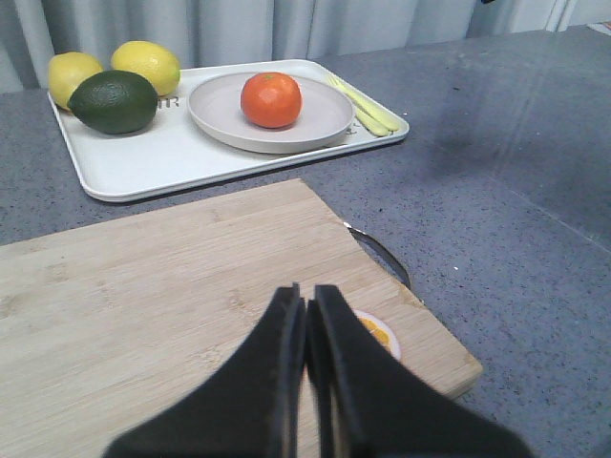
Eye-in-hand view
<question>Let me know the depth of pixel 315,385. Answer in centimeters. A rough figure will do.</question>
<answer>11 cm</answer>
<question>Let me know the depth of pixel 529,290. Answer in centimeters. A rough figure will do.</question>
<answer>38 cm</answer>
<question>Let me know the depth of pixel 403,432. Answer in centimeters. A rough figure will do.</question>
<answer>6 cm</answer>
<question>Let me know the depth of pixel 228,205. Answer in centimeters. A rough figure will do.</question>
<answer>41 cm</answer>
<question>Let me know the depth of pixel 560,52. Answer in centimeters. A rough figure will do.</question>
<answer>96 cm</answer>
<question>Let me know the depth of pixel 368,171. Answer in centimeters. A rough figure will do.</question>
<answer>51 cm</answer>
